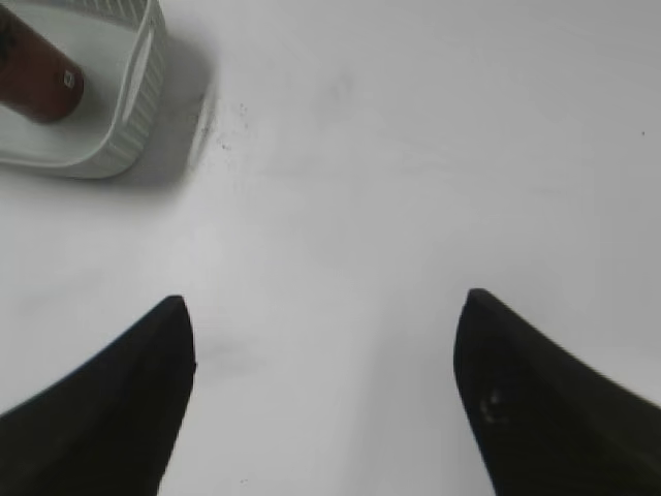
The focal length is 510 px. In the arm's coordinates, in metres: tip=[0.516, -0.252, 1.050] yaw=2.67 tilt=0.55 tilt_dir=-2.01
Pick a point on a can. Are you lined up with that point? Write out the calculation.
Can: at (37, 78)
Spot straight below the gripper: (330, 306)
Gap right in the image ≈ -0.191 m
Gap up in the image ≈ 0.154 m
Image right, in the arm's axes = (cos(yaw), sin(yaw)) = (cos(2.67), sin(2.67)) = (-0.891, 0.454)
Image up, in the arm's axes = (-sin(yaw), cos(yaw)) = (-0.454, -0.891)
Move = gap right * image right + gap up * image up = -0.191 * (-0.891, 0.454) + 0.154 * (-0.454, -0.891) = (0.100, -0.224) m
Goal = tip + move = (0.516, -0.252) + (0.100, -0.224) = (0.616, -0.476) m
Length of the move = sqrt(0.100^2 + (-0.224)^2) = 0.245 m
Lined up (within 0.02 m)? 0.245 >= 0.02, so no
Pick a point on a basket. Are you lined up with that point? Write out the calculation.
Basket: at (140, 97)
Spot straight below the gripper: (330, 306)
Gap right in the image ≈ -0.123 m
Gap up in the image ≈ 0.140 m
Image right, in the arm's axes = (cos(yaw), sin(yaw)) = (cos(2.67), sin(2.67)) = (-0.891, 0.454)
Image up, in the arm's axes = (-sin(yaw), cos(yaw)) = (-0.454, -0.891)
Move = gap right * image right + gap up * image up = -0.123 * (-0.891, 0.454) + 0.140 * (-0.454, -0.891) = (0.046, -0.181) m
Goal = tip + move = (0.516, -0.252) + (0.046, -0.181) = (0.562, -0.433) m
Length of the move = sqrt(0.046^2 + (-0.181)^2) = 0.187 m
Lined up (within 0.02 m)? 0.187 >= 0.02, so no
